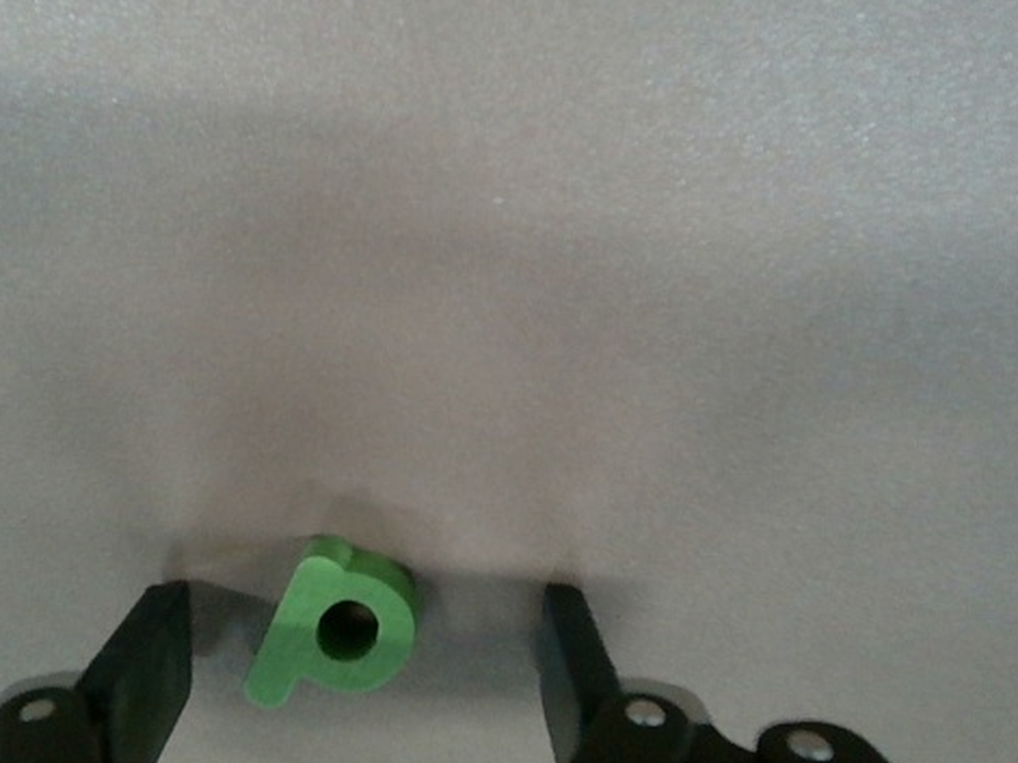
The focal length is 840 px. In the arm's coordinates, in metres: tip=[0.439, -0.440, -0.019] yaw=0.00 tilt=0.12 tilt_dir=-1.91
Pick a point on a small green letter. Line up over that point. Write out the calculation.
Small green letter: at (342, 632)
Spot straight below the gripper: (360, 654)
Error right in the picture ≈ -0.001 m
Error up in the picture ≈ 0.013 m
Picture right, in the arm's axes = (cos(yaw), sin(yaw)) = (cos(0.00), sin(0.00)) = (1.000, 0.000)
Picture up, in the arm's axes = (-sin(yaw), cos(yaw)) = (0.000, 1.000)
Move = error right · picture right + error up · picture up = -0.001 · (1.000, 0.000) + 0.013 · (0.000, 1.000) = (-0.001, 0.013) m
Target = tip + move = (0.439, -0.440) + (-0.001, 0.013) = (0.438, -0.427) m
Length of the move = √((-0.001)² + 0.013²) = 0.013 m
Lined up to begin with (within 0.02 m)? 0.013 < 0.02, so yes
